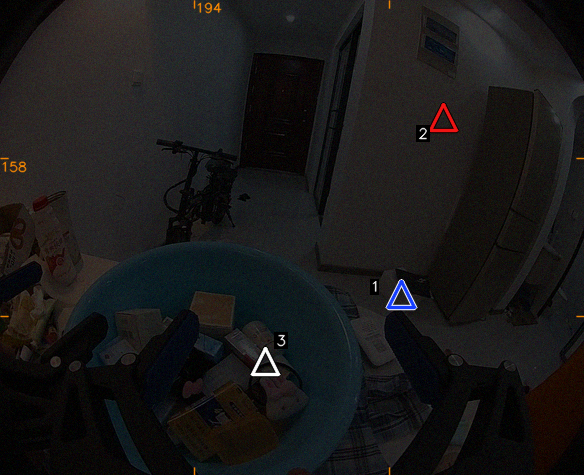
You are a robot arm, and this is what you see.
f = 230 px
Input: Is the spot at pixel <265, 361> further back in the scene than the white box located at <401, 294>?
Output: Nope
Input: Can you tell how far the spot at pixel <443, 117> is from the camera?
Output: Approximately 101.4 cm
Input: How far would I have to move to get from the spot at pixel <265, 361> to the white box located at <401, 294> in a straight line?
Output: Approximately 138.1 cm
